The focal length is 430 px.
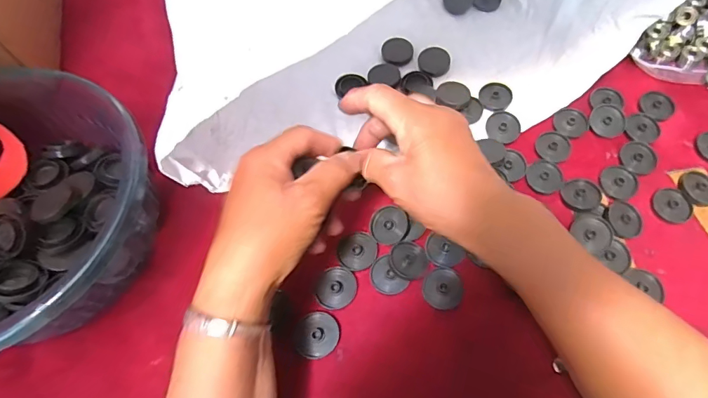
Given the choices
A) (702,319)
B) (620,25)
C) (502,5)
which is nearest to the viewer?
(702,319)

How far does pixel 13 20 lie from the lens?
45.1 cm

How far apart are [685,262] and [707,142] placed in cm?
12.4

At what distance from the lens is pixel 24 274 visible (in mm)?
345

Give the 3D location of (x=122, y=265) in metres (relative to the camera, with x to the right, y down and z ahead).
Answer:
(-0.171, 0.050, 0.356)

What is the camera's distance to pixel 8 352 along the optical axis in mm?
357

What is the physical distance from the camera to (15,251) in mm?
345

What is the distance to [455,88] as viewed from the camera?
0.403 meters

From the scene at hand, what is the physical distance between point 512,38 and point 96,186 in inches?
16.24

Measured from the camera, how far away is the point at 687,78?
0.403 m

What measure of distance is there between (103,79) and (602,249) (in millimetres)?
508

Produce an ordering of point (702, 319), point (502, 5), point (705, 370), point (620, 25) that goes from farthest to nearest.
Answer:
point (502, 5)
point (620, 25)
point (702, 319)
point (705, 370)

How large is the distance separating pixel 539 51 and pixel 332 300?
12.65 inches

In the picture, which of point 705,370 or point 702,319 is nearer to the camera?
point 705,370

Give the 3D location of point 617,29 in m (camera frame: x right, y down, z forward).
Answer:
(0.236, -0.152, 0.353)

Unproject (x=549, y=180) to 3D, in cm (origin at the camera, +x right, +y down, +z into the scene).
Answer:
(17.6, -1.6, 36.6)

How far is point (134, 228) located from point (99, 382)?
0.112m

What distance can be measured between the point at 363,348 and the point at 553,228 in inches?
6.78

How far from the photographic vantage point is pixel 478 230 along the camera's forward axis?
24.7cm

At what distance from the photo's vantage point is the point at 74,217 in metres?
0.367

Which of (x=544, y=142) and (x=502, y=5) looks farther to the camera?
(x=502, y=5)

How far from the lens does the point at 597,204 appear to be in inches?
13.72

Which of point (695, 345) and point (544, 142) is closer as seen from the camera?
point (695, 345)
